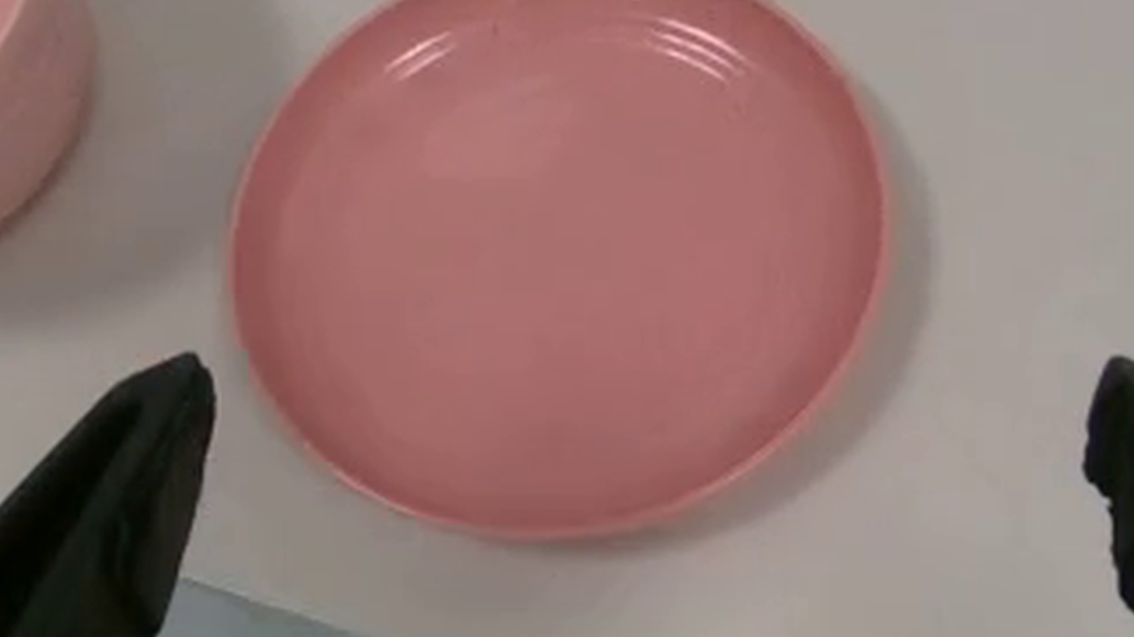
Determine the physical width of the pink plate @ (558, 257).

Approximately 6.6 in.

